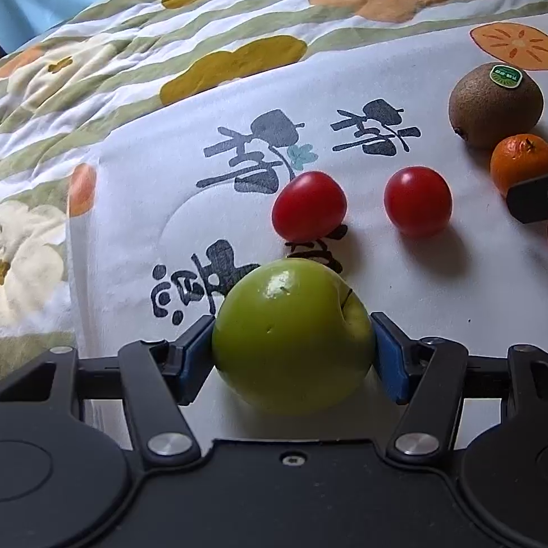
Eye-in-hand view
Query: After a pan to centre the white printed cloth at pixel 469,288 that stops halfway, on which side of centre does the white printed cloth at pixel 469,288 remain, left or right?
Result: Right.
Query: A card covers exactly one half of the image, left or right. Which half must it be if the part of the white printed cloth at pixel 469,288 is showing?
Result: Left.
